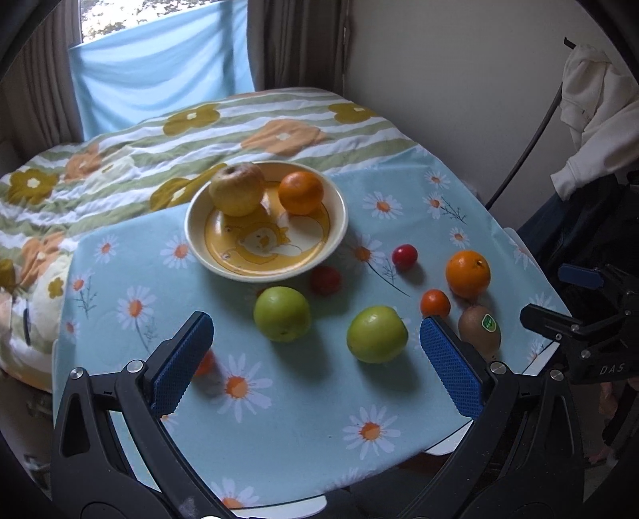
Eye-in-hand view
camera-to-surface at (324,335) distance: 23.4 cm
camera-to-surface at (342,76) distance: 124.4 cm
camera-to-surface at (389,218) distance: 34.0 cm
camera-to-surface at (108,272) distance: 24.6 cm
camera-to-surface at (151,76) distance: 90.7 cm
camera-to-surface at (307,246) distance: 29.1 cm
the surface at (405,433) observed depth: 17.0 cm
